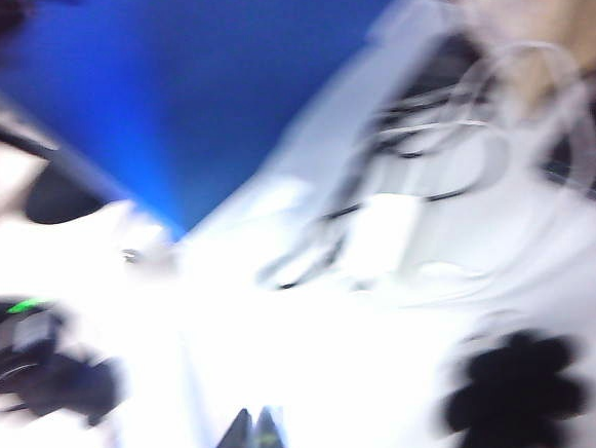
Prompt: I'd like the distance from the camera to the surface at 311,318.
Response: 40.1 centimeters, roughly.

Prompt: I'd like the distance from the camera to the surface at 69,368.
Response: 40.5 centimeters, roughly.

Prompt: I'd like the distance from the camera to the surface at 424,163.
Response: 42.5 centimeters, roughly.

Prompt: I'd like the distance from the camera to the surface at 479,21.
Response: 41.7 centimeters, roughly.

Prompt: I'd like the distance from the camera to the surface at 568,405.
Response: 27.0 centimeters, roughly.

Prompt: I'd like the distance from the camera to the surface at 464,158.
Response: 40.4 centimeters, roughly.

